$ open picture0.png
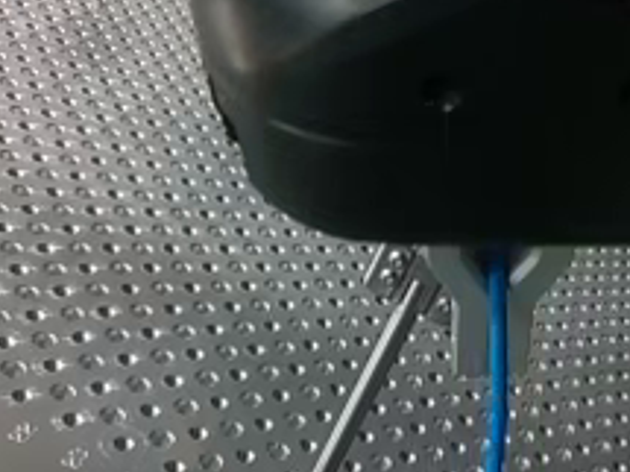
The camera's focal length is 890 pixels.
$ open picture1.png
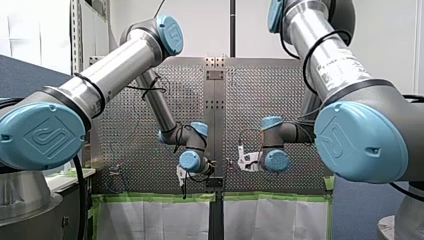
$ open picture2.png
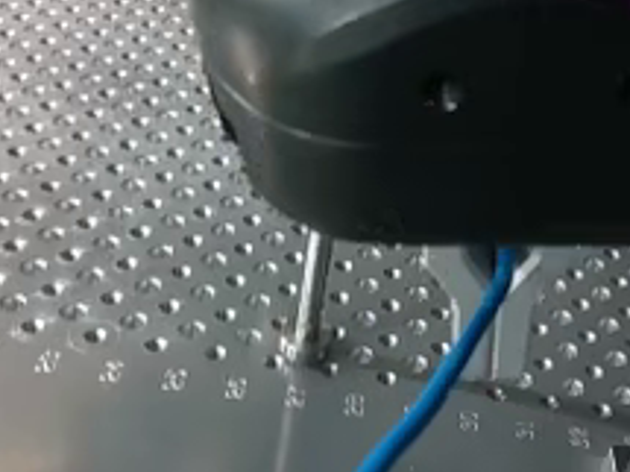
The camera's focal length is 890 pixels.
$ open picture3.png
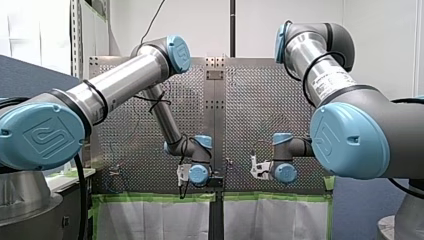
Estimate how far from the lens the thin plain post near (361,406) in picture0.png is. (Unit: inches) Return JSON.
{"estimate_in": 11.8}
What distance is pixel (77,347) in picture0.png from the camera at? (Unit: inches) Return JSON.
{"estimate_in": 14.3}
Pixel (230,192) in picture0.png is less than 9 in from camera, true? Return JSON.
{"estimate": false}
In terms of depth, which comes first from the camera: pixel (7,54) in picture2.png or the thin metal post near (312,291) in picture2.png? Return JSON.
{"estimate": "thin metal post near (312,291) in picture2.png"}
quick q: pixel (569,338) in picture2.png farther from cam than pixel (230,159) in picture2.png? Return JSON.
{"estimate": false}
